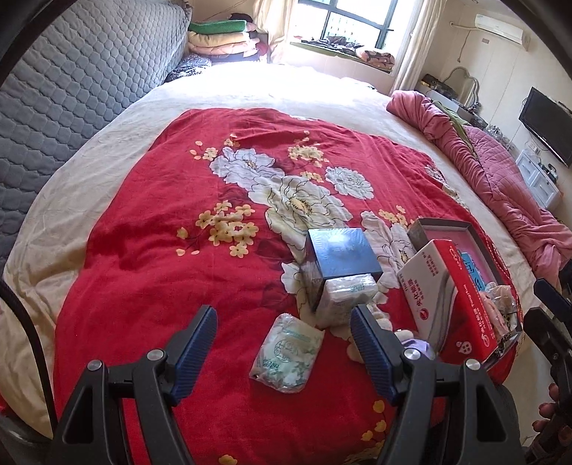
(1) Camera-to-point at (372, 325) range (inches)? Round it. Number only.
Solution: 4
(2) Camera-to-point at (395, 121) range (inches)? Round it. Number only.
Solution: 38
(3) Camera-to-point at (447, 311) range (inches)? Round it. Number only.
Solution: 9
(4) Camera-to-point at (102, 147) range (inches)? Round it. Number only.
Solution: 16
